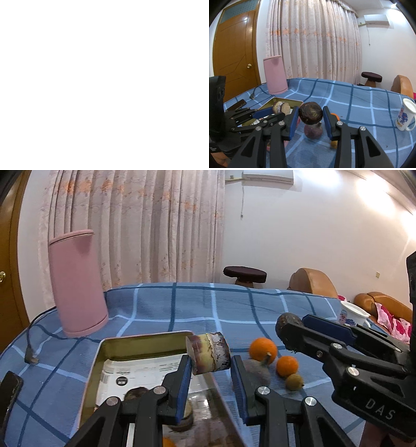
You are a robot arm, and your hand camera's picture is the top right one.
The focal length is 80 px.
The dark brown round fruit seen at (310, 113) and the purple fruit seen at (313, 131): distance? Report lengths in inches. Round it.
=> about 3 inches
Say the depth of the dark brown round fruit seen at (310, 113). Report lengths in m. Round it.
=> about 0.11 meters
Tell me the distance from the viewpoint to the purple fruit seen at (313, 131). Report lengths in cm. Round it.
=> about 17 centimeters
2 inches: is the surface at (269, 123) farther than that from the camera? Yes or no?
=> yes
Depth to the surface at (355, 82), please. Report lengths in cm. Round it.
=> about 216 centimeters
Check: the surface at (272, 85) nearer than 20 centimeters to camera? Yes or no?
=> no
